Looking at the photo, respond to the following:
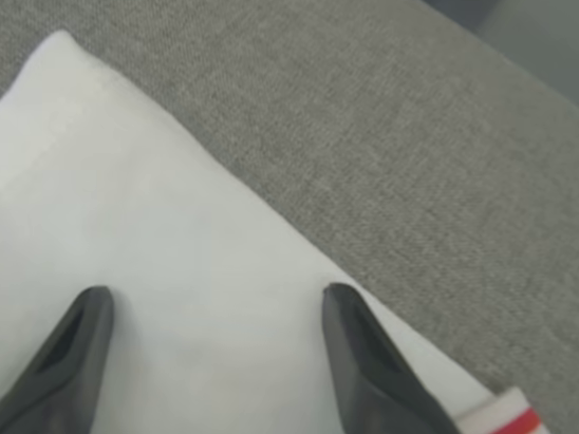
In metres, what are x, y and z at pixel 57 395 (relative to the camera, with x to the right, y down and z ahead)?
(-0.036, 0.028, 0.076)

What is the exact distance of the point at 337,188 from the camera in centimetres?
14.5

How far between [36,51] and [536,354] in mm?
151

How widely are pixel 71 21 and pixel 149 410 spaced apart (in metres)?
0.11

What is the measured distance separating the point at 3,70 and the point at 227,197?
0.07 metres

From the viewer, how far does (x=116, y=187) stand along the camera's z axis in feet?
0.41

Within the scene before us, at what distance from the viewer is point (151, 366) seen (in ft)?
0.37

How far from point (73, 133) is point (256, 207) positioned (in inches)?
2.01

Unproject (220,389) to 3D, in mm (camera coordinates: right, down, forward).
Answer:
(-16, 38, 115)

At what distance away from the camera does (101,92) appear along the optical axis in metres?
0.13

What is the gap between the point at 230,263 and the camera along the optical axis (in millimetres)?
127

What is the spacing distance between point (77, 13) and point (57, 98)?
0.107 feet

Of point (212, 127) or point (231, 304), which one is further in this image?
point (212, 127)

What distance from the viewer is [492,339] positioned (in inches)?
5.55

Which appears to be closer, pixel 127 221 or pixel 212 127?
pixel 127 221

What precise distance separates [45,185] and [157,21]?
63mm

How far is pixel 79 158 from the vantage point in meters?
0.13

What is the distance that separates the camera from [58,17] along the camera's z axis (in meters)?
0.14

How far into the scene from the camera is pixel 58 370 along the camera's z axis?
8.0cm

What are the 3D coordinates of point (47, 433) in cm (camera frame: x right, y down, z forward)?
(-3.5, 3.1, 7.1)
